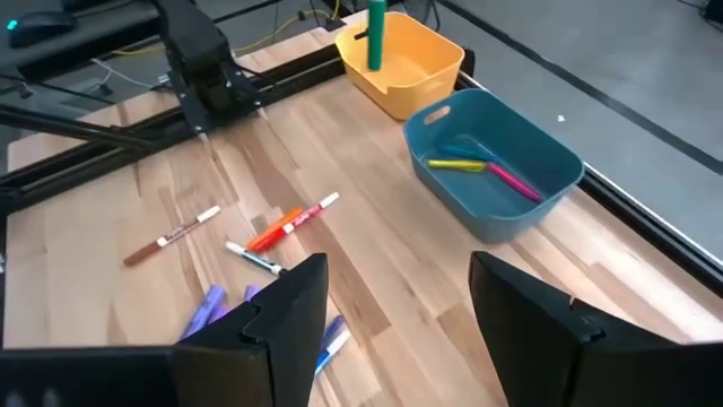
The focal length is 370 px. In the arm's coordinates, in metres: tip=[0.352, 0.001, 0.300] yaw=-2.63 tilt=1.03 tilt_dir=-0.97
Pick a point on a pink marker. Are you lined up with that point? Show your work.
Pink marker: at (516, 183)
Going straight down, the gripper lands: below the picture
Offset right in the picture ~ 0.148 m
Offset up in the picture ~ 0.277 m
Picture right, in the arm's axes = (cos(yaw), sin(yaw)) = (cos(-2.63), sin(-2.63)) = (-0.872, -0.490)
Picture up, in the arm's axes = (-sin(yaw), cos(yaw)) = (0.490, -0.872)
Move = offset right * picture right + offset up * picture up = 0.148 * (-0.872, -0.490) + 0.277 * (0.490, -0.872) = (0.007, -0.314) m
Goal = tip + move = (0.352, 0.001) + (0.007, -0.314) = (0.359, -0.313) m
Length of the move = sqrt(0.007**2 + (-0.314)**2) = 0.314 m
Lined up (within 0.02 m)? 0.314 >= 0.02, so no
